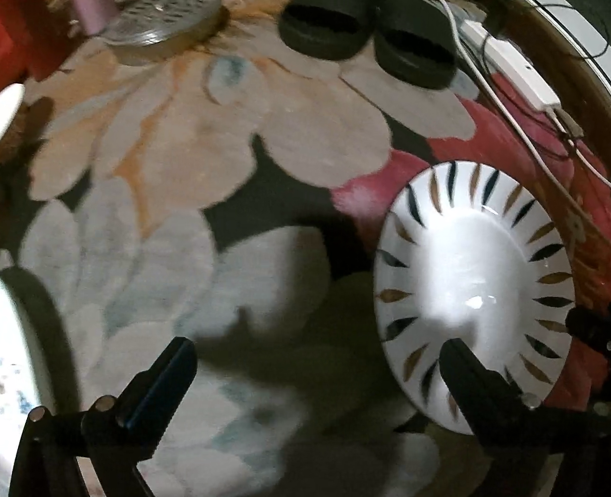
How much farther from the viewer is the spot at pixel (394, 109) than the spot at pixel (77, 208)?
2 inches, approximately.
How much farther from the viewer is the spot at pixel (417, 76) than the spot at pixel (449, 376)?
6 inches, approximately.
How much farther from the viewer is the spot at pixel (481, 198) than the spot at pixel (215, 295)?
1 inch, approximately.
